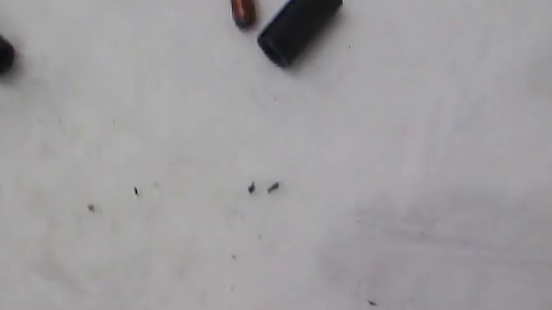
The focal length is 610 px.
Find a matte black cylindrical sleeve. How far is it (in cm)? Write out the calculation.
Location: (317, 1)
Endpoints: (284, 7), (315, 34)
Span in pixels = √((315 - 284)² + (34 - 7)²) = 41 px
Actual span ≈ 1.7 cm
Depth = focal length × actual span / span in pixels = 610 × 1.7 / 41 = 25.3 cm
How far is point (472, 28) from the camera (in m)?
0.240
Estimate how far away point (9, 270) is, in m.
0.267
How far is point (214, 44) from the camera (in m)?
0.263
